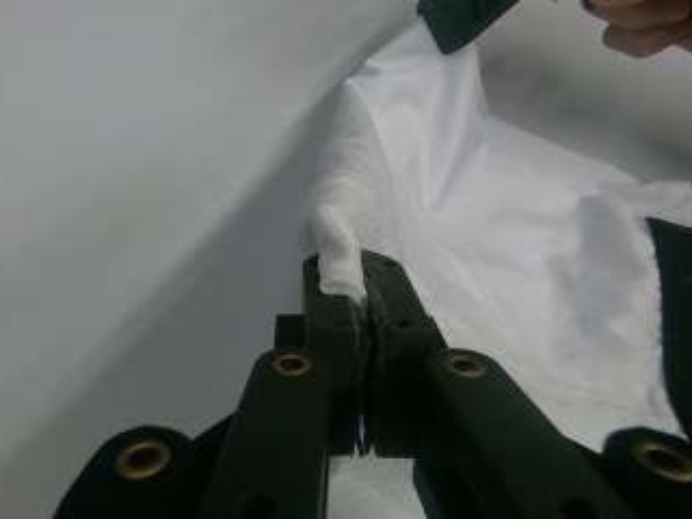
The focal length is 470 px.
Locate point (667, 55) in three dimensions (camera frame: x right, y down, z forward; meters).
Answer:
(0.257, -0.165, 0.398)

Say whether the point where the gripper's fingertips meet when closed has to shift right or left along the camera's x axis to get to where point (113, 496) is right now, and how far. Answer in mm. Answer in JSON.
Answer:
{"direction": "left", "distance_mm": 26}

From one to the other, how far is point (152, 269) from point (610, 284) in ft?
0.678

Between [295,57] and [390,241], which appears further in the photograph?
[295,57]

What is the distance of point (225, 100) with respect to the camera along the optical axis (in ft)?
0.726

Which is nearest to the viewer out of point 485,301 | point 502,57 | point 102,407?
point 102,407

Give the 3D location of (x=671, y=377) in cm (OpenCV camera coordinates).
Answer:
(14.6, 5.3, 22.2)

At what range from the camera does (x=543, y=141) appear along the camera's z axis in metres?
0.286

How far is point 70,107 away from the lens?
0.192 meters

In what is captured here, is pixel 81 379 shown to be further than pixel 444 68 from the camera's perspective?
No

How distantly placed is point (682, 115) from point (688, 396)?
0.232 metres

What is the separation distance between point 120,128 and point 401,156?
0.124m

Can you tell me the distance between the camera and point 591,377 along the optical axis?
0.689ft

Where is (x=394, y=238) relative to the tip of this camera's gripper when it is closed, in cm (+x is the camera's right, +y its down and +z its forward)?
(1.7, -1.5, 5.5)

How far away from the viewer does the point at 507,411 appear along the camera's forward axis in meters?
0.065

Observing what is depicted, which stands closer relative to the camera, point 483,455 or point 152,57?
point 483,455

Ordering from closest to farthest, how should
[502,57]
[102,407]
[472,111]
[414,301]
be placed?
[414,301], [102,407], [472,111], [502,57]

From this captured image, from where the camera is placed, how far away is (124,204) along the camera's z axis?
7.04 inches

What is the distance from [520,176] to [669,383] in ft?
0.384

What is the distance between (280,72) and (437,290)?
0.140 m

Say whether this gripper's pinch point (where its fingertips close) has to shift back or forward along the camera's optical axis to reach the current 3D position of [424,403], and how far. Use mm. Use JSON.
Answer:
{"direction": "back", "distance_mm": 38}

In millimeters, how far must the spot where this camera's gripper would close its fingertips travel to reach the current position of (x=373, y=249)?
39

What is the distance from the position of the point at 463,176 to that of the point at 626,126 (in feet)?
0.525

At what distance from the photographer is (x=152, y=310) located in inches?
6.42

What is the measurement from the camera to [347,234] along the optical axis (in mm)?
118

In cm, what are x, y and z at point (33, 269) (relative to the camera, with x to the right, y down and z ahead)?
(-11.0, 0.3, 15.6)

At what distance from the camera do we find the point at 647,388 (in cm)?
21.6
